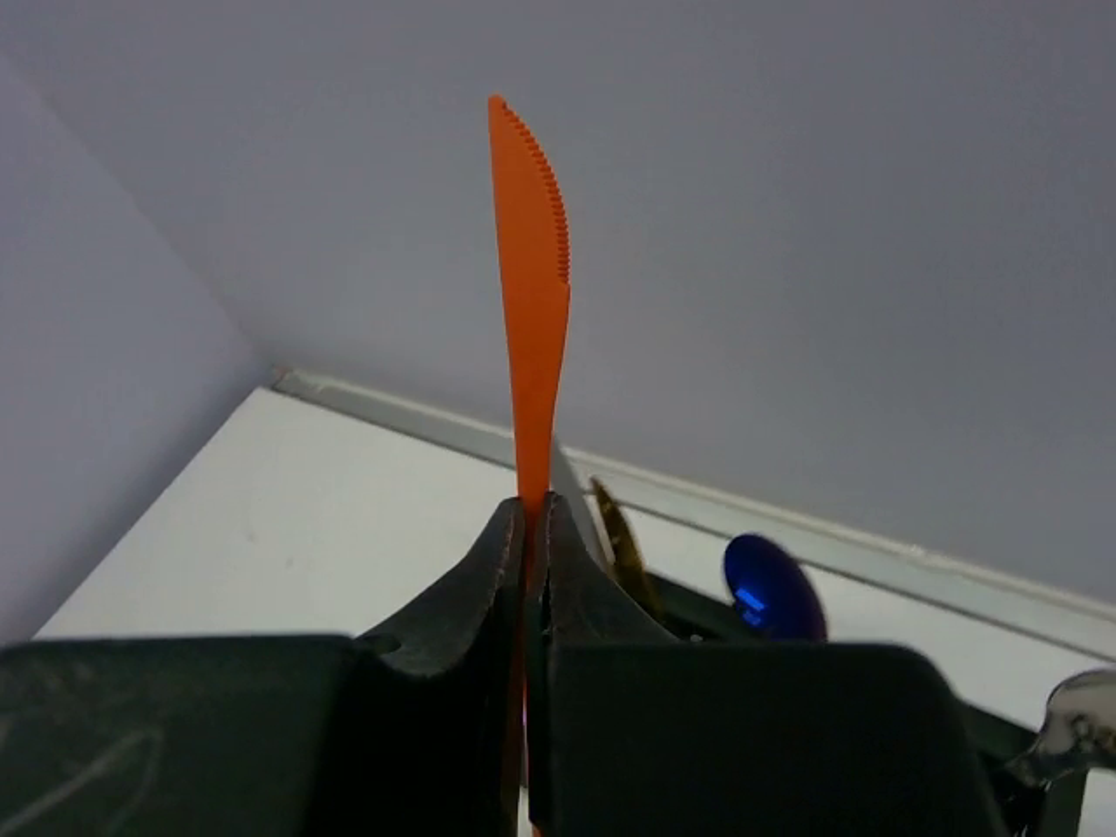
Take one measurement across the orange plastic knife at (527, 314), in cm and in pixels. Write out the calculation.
Actual size ≈ 1.3 cm
Opposite edges: (504, 316), (568, 311)
Size in the image = √((568 - 504)² + (316 - 311)²) = 64 px
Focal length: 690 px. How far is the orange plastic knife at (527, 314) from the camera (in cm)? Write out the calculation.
Distance = focal length × actual size / size in the image = 690 × 1.3 / 64 = 14.0 cm
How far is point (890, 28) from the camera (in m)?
0.207
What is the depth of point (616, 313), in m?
0.383
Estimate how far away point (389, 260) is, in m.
0.455
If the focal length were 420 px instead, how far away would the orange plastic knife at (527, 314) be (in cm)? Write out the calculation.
Distance = focal length × actual size / size in the image = 420 × 1.3 / 64 = 8.5 cm
